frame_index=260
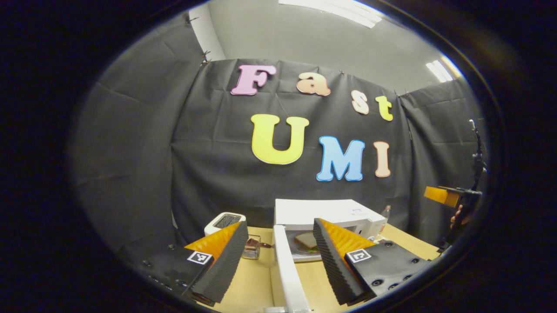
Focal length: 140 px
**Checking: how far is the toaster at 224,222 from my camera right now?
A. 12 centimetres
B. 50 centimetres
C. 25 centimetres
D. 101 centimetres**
B

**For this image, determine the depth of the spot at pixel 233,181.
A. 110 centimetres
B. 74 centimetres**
B

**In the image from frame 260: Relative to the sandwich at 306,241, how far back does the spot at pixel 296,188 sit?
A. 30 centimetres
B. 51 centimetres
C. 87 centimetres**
A

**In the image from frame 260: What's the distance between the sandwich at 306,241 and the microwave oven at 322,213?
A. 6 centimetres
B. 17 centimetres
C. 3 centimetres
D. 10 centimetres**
B

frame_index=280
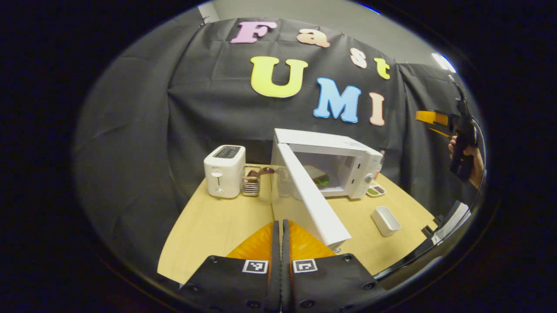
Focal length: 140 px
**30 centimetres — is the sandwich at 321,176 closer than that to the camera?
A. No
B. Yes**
A

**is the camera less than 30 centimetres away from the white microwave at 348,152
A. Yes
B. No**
B

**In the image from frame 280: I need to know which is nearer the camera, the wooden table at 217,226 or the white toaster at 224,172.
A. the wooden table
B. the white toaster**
A

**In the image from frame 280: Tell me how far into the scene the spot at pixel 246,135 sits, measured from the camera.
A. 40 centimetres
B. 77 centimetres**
B

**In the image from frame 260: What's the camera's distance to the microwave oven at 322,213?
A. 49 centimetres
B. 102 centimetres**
A

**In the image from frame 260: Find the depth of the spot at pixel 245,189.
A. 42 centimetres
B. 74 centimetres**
B

